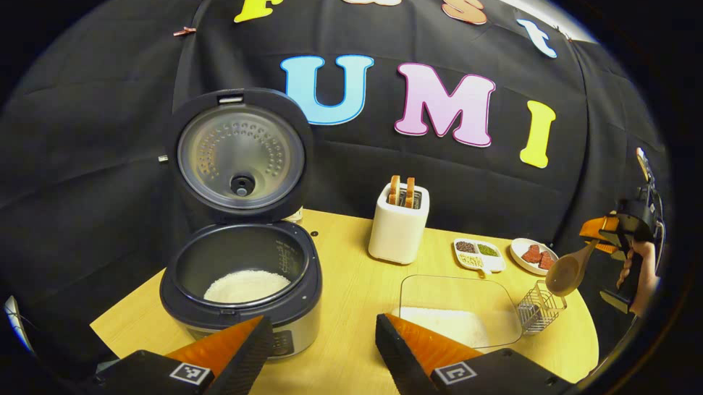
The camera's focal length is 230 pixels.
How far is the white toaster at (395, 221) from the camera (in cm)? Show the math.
Real size ≈ 12.1 cm
Endpoints: (373, 216), (424, 228)
Size in pixels = √((424 − 373)² + (228 − 216)²) = 52 px
Depth = focal length × real size / size in pixels = 230 × 12.1 / 52 = 53.5 cm
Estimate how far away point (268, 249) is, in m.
0.42
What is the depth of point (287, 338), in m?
0.25
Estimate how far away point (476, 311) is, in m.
0.38
